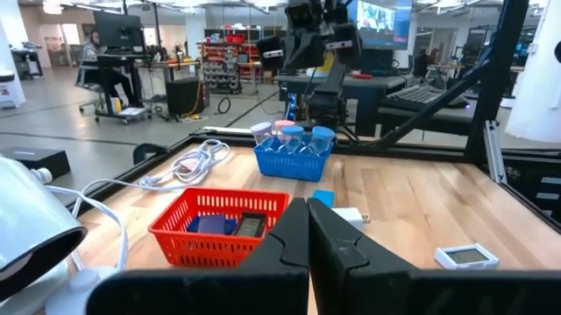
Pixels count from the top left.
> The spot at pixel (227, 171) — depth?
24.2 inches
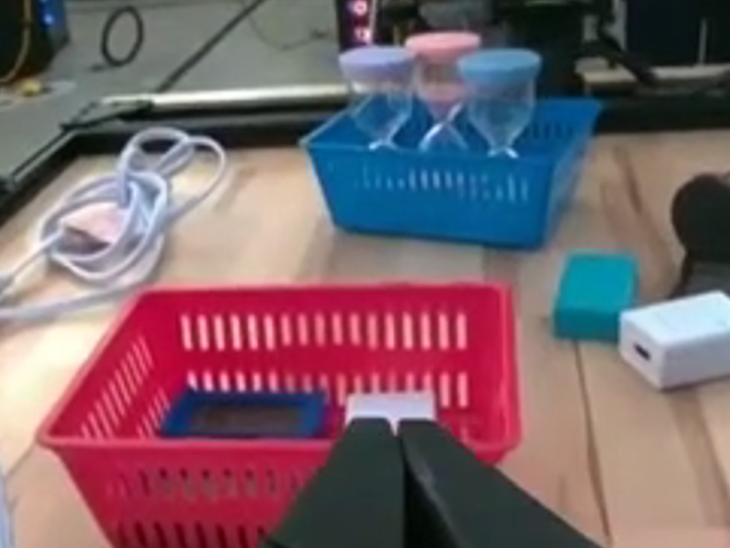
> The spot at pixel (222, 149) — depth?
29.3 inches
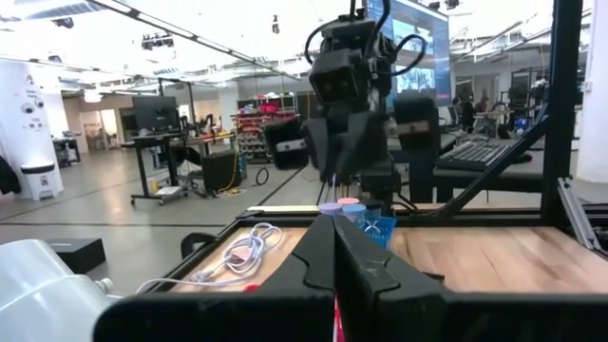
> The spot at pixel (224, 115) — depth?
215.3 inches
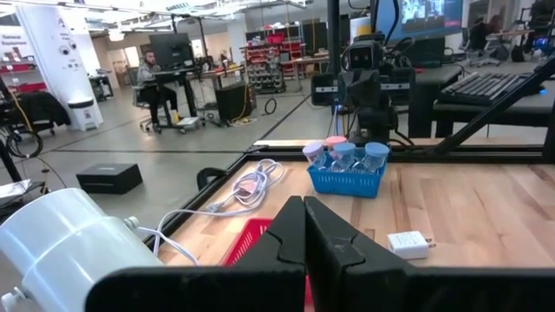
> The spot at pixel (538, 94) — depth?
33.2 inches
